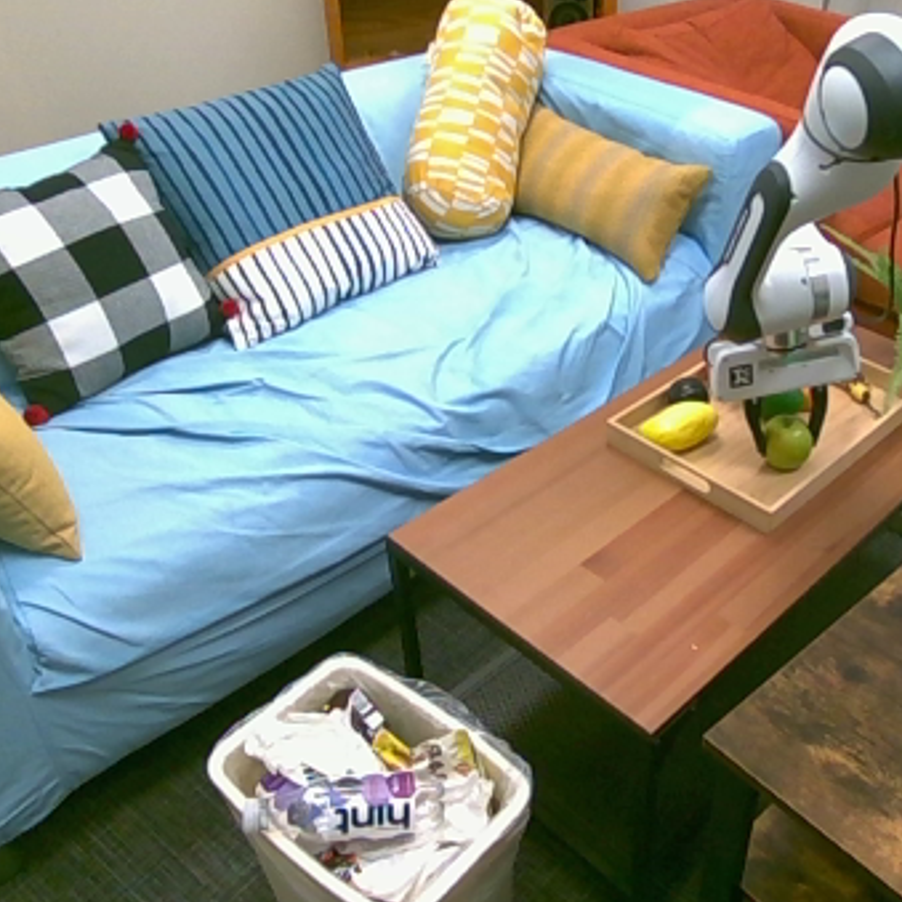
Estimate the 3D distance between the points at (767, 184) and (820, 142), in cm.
7.6
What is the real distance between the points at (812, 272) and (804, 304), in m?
0.038
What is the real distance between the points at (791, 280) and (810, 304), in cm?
3.6
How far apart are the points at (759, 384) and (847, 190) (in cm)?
38.5
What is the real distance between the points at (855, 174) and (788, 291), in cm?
19.5
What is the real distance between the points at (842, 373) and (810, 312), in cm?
20.5
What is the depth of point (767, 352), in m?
1.370
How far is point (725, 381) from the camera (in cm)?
138.2
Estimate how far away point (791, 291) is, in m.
1.205
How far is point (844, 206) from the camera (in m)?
1.076
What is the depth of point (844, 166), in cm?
103.4
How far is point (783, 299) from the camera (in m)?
1.203
